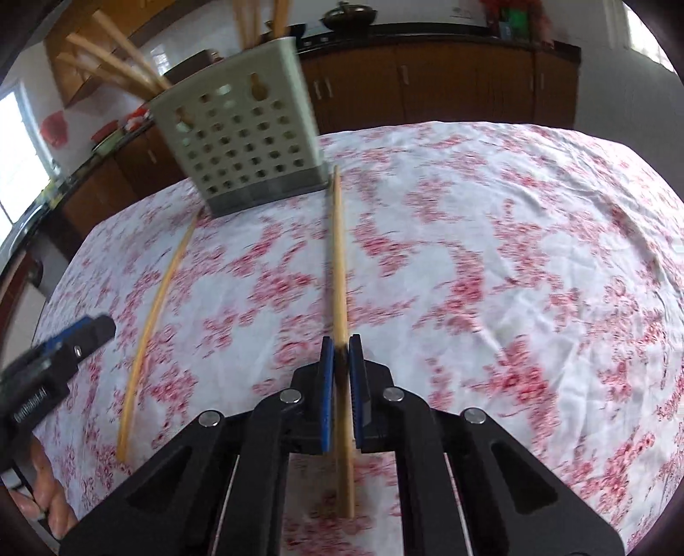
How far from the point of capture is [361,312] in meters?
0.143

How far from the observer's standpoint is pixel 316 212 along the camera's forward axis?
0.693ft

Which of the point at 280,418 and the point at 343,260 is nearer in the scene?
the point at 280,418

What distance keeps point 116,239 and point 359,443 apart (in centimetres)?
45.2

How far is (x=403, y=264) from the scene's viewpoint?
158mm

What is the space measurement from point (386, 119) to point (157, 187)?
1546mm

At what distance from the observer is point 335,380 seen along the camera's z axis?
116 mm

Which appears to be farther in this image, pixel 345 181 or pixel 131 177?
pixel 131 177

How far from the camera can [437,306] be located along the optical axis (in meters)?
0.135

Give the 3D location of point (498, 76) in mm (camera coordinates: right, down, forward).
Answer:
(809, -1034, 873)

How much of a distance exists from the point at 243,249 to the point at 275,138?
9.7 centimetres

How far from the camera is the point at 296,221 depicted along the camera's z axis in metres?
0.209

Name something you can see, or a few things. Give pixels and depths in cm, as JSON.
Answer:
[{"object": "free chopstick", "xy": [158, 300], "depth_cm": 18.4}, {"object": "pale perforated holder", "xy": [244, 146], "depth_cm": 19.3}]

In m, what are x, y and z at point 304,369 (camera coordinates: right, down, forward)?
(-0.014, 0.035, 0.095)

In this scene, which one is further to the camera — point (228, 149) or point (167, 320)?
point (228, 149)

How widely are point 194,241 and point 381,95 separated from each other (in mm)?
1252

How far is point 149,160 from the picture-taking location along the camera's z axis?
4.155ft

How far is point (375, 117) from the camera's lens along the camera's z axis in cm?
116.8
